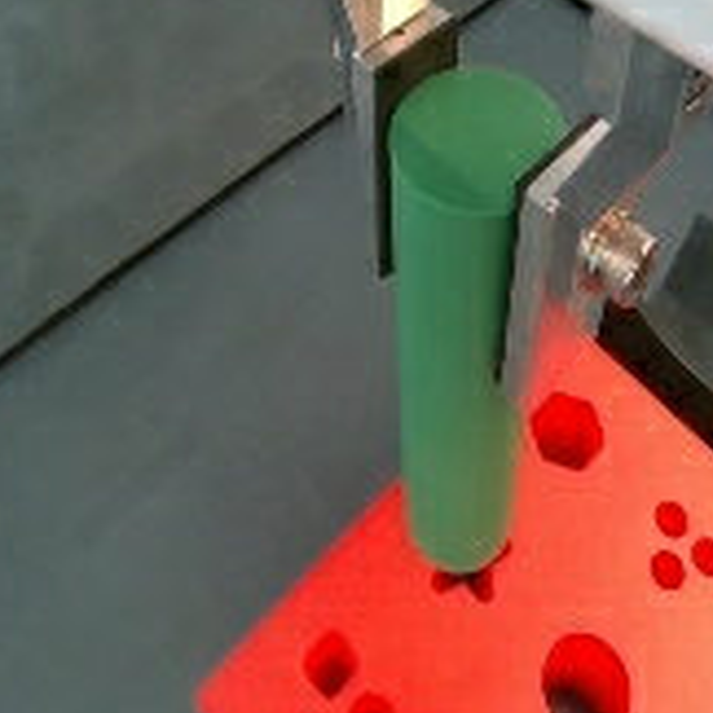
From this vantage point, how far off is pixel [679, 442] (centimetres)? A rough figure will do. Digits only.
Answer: 31
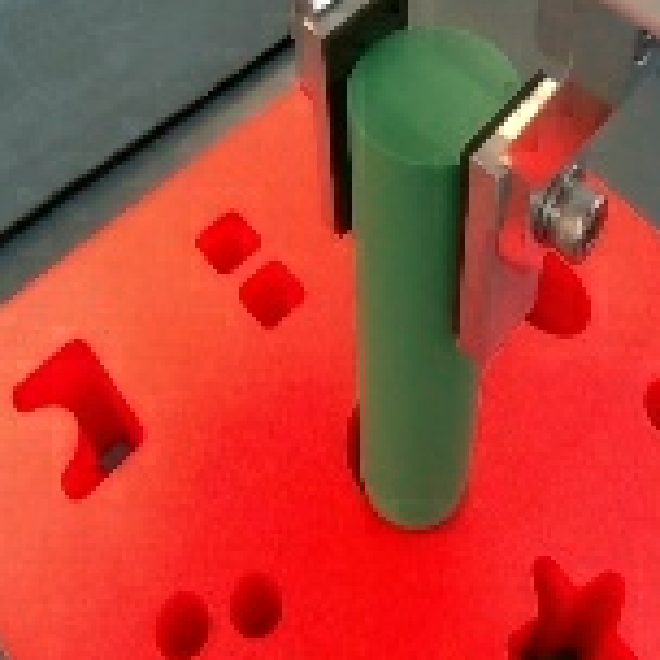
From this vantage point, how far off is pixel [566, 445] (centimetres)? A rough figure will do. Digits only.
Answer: 20
